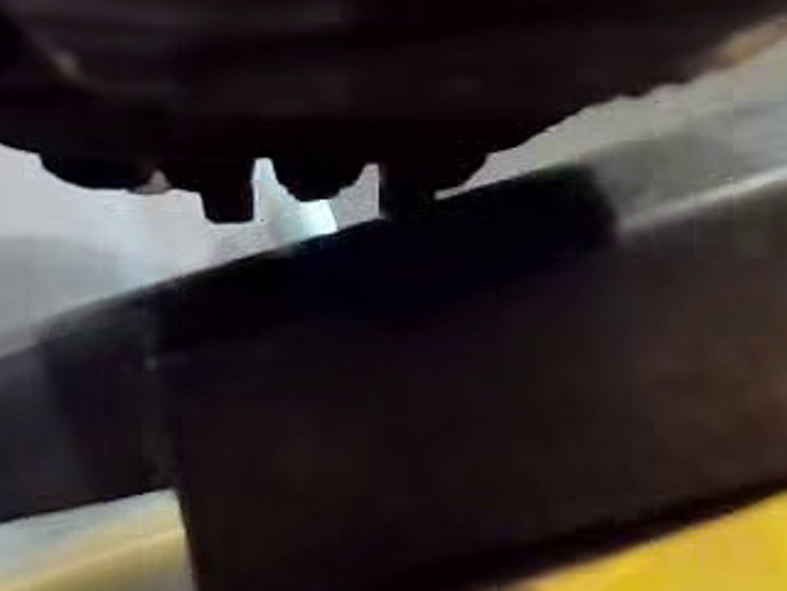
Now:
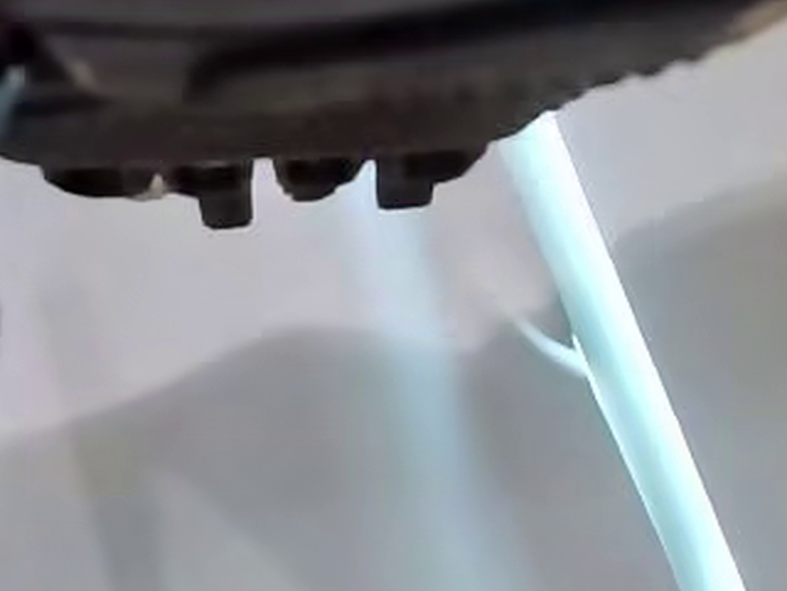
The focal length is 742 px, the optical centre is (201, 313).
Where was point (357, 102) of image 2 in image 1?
on the gripper
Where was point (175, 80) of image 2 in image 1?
on the gripper
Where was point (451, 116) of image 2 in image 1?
on the gripper
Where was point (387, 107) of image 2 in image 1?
on the gripper
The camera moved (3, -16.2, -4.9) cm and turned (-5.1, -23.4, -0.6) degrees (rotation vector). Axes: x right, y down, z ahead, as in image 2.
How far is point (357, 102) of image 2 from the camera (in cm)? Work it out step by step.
Match in image 1: it moves with the camera, so can't triangulate
Estimated depth ≈ 6.4 cm
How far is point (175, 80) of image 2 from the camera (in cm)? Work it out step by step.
Match in image 1: it moves with the camera, so can't triangulate
Estimated depth ≈ 6.0 cm
